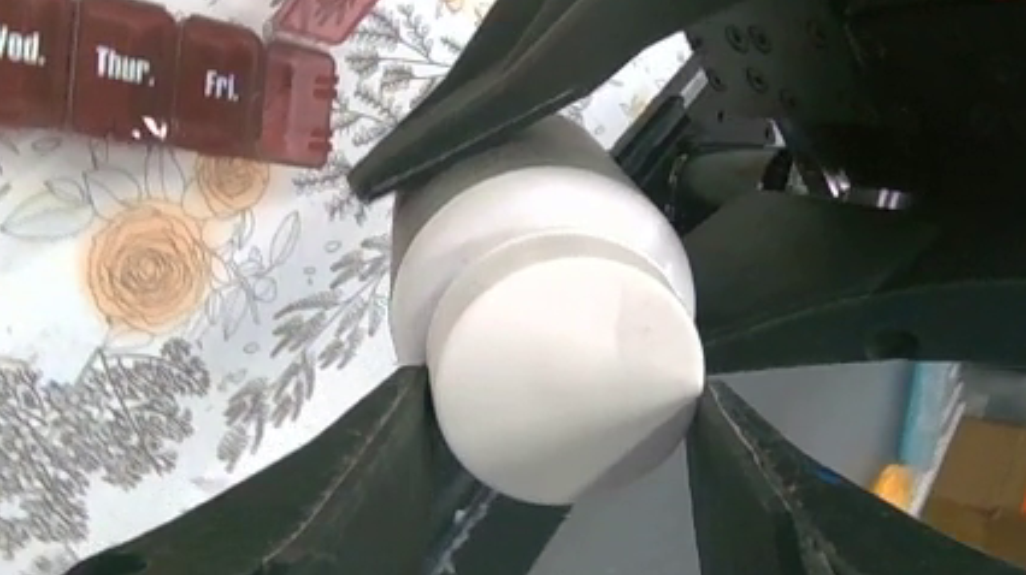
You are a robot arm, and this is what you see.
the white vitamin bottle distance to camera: 5.1 inches.
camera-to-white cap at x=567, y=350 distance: 5.2 inches.
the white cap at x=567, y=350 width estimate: 1.5 inches.
